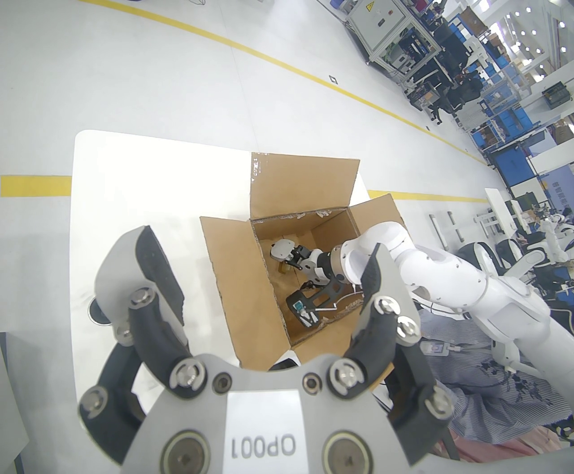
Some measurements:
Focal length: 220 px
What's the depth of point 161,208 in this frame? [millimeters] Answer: ~484 mm
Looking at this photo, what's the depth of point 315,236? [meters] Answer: ~0.626 m
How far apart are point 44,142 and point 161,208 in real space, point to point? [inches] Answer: ~39.3 in
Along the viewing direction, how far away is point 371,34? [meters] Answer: ~3.710 m
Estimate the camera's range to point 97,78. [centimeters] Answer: ~114.7 cm
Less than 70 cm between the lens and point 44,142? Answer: no
